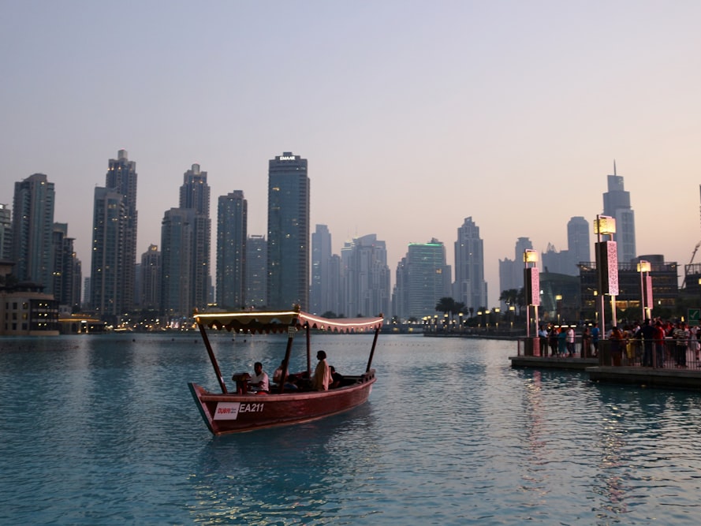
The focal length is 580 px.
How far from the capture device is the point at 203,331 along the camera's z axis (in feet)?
58.0

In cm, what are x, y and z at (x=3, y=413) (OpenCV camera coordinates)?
(-1430, 622, 2421)

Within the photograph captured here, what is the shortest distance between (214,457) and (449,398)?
14.3 metres

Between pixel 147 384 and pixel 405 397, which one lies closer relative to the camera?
pixel 405 397

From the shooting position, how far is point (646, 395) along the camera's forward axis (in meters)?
24.4

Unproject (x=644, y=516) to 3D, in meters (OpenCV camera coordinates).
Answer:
(4.88, 4.21, 9.51)

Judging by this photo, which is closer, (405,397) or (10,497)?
(10,497)

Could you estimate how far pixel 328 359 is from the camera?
73698 mm

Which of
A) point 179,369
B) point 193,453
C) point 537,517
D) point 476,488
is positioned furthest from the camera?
point 179,369

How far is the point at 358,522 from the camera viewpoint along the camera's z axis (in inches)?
380

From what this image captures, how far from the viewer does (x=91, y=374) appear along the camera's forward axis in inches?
1785

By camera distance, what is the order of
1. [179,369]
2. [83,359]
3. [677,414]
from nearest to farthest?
[677,414], [179,369], [83,359]

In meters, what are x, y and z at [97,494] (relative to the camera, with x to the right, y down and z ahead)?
(-5.09, 4.65, 11.77)

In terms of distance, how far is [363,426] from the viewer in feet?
63.0

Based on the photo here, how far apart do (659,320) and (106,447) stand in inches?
976

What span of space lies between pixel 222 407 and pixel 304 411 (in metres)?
3.38

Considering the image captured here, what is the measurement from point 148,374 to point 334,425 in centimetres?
3002

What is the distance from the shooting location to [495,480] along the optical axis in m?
12.1

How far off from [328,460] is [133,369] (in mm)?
42366

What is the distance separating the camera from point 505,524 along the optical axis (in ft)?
30.8

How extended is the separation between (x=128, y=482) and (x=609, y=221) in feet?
97.7

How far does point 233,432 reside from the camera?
56.5ft

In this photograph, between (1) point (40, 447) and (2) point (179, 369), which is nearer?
(1) point (40, 447)
